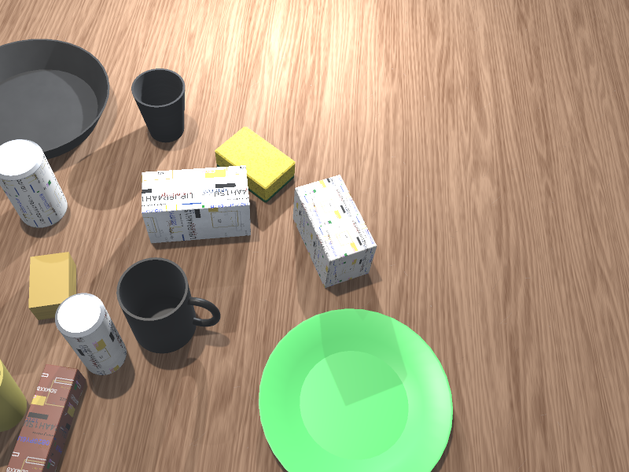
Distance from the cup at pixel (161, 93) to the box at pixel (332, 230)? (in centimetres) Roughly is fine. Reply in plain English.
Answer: Looks like 37cm.
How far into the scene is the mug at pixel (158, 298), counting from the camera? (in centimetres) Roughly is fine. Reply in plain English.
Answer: It's 84cm away.
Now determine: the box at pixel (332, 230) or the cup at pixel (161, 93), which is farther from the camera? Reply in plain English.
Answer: The cup is further.
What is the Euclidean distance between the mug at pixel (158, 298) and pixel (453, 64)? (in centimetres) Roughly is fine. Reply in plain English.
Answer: I get 66cm.
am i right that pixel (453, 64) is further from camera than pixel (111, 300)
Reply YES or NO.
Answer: YES
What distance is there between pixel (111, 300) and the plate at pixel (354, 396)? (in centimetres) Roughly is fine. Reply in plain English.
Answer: Looks like 35cm.
